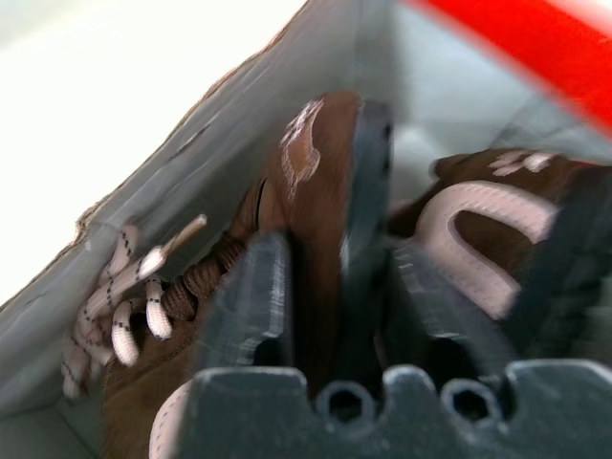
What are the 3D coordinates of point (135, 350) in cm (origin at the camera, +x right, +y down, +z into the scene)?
(-5.0, 3.6, 11.2)

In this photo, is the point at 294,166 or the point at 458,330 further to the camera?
the point at 294,166

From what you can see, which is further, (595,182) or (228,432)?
(595,182)

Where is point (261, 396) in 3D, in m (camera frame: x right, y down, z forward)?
(-0.005, 0.022, 0.050)

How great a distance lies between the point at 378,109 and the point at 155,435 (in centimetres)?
9.8

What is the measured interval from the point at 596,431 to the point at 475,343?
19 mm

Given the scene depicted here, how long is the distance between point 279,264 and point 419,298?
29mm

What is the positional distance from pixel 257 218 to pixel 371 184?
0.149ft

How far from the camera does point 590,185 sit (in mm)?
85

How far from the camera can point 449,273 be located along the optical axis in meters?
0.102

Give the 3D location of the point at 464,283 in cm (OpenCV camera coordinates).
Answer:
(4.3, 1.4, 10.0)

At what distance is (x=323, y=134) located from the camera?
0.312 feet

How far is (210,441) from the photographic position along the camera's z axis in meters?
0.045

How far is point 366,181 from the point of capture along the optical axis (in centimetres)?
8.6

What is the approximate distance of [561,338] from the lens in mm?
74

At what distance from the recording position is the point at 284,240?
9.2 cm

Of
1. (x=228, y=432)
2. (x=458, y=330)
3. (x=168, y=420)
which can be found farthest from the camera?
(x=168, y=420)

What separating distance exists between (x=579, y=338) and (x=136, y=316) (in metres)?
0.113

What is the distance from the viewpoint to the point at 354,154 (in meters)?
0.086

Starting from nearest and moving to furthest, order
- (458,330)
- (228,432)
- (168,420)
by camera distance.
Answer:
(228,432) → (458,330) → (168,420)

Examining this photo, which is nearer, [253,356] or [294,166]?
[253,356]

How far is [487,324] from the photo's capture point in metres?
0.069
